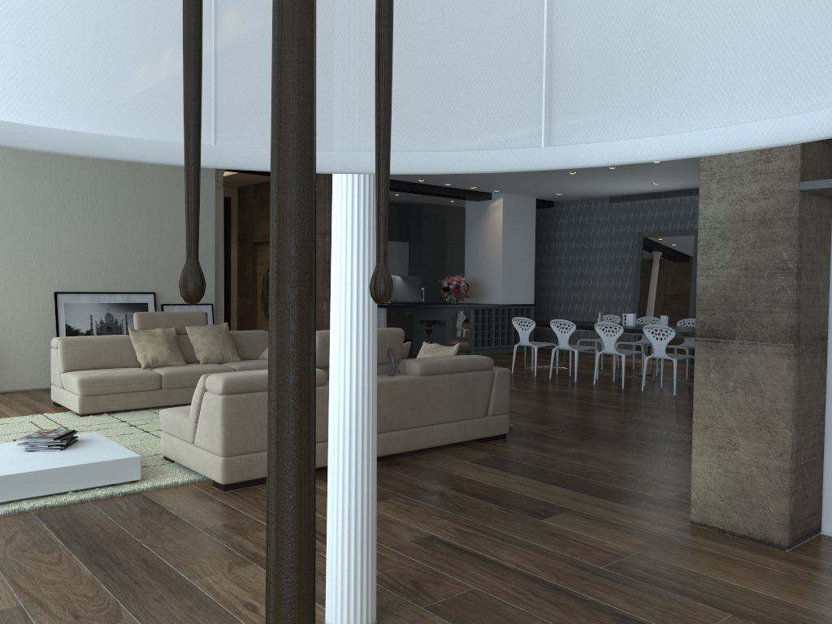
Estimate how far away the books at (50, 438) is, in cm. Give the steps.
Opposite edges: (25, 440), (71, 434)
True size: about 30.3 cm
Apparent size = sqrt((71 - 25)^2 + (440 - 434)^2) = 46 px
Focal length: about 720 px
Distance = focal length * true size / apparent size = 720 * 30.3 / 46 = 474.3 cm
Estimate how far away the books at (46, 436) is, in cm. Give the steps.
Opposite edges: (22, 437), (75, 433)
True size: about 34.7 cm
Apparent size = sqrt((75 - 22)^2 + (437 - 433)^2) = 53 px
Distance = focal length * true size / apparent size = 720 * 34.7 / 53 = 471.4 cm
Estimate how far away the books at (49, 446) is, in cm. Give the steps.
Opposite edges: (24, 450), (77, 440)
True size: about 34.8 cm
Apparent size = sqrt((77 - 24)^2 + (450 - 440)^2) = 54 px
Distance = focal length * true size / apparent size = 720 * 34.8 / 54 = 464.0 cm
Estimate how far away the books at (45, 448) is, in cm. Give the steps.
Opposite edges: (24, 448), (64, 447)
True size: about 25.9 cm
Apparent size = sqrt((64 - 24)^2 + (448 - 447)^2) = 40 px
Distance = focal length * true size / apparent size = 720 * 25.9 / 40 = 466.2 cm
